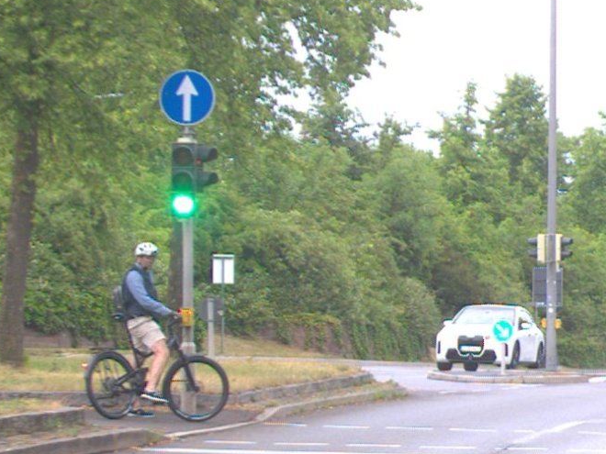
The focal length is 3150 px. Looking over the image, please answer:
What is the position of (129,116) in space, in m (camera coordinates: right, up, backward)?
(-2.11, 1.33, -38.54)

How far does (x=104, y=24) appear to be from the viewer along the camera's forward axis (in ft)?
113

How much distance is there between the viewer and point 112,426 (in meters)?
28.6

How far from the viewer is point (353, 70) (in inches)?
1672

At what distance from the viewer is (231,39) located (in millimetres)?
37022

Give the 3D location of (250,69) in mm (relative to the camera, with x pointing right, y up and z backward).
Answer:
(-610, 1821, -36815)

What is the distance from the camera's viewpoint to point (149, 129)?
4225 centimetres

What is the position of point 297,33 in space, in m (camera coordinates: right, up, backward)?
(-0.07, 2.55, -41.82)

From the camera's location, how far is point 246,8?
1413 inches

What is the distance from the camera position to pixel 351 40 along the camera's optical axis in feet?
141

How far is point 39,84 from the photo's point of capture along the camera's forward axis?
34578mm

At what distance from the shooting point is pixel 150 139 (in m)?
38.5
